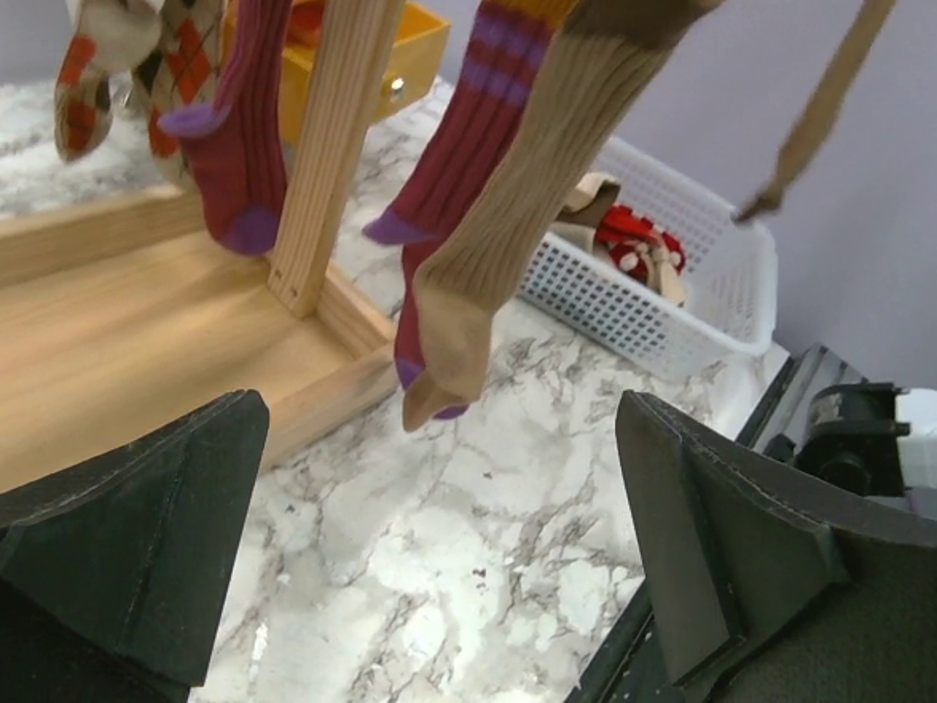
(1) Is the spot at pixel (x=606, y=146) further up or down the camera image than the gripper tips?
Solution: Up.
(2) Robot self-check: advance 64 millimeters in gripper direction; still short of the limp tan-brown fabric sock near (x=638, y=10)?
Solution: Yes.
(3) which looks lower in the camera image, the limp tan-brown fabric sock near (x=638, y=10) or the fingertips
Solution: The fingertips.
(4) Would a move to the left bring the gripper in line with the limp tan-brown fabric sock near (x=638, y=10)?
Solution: No.
